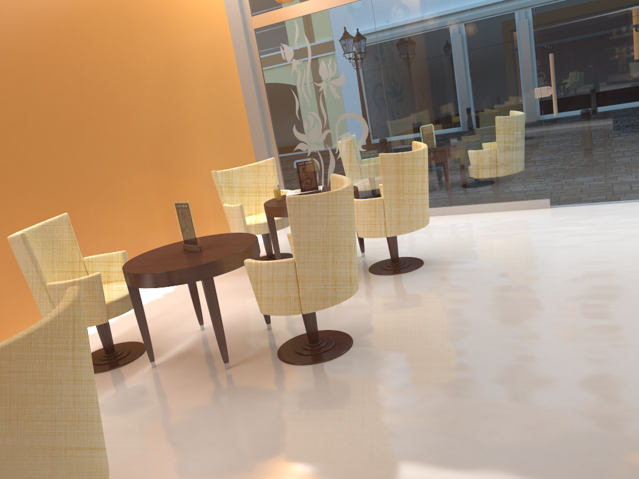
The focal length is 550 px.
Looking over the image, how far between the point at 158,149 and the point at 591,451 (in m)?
4.77

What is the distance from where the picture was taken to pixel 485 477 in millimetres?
2053

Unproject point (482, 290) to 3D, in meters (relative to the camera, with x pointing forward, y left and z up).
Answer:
(3.89, -1.14, -0.36)

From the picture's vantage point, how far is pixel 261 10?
262 inches

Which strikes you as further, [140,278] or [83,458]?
[140,278]

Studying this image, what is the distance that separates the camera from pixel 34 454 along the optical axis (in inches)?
58.3

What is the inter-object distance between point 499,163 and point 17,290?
15.5ft

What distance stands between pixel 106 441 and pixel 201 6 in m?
5.16

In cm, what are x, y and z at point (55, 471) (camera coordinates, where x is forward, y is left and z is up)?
(154, 74, -65)

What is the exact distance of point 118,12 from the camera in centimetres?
526

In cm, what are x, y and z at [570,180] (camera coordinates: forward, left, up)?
(569, -257, 61)

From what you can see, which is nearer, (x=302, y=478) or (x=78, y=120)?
(x=302, y=478)

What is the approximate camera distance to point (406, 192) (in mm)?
4307

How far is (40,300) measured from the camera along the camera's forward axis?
3477 mm

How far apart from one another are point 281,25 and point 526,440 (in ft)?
18.6

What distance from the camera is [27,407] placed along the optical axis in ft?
4.78

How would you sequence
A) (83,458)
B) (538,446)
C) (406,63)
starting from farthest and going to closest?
(406,63), (538,446), (83,458)

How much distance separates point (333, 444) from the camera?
7.94 feet

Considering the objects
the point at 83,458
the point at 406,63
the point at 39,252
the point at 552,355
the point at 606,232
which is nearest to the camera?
the point at 83,458

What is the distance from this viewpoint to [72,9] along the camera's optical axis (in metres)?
4.80

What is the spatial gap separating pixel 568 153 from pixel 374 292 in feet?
9.29

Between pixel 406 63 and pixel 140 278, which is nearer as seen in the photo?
pixel 140 278

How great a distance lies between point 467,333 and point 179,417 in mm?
1682
